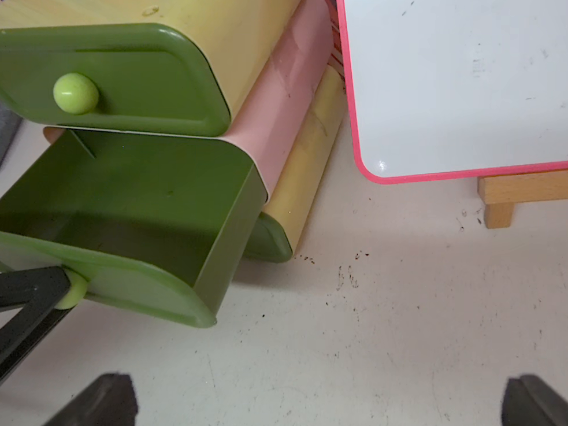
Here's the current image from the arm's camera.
The end effector points straight at the top drawer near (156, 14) after shifting 9.1 centimeters to the left and 6.7 centimeters up.
Along the gripper's pointing direction, the top drawer lies ahead of the fingertips by 15.9 centimeters.
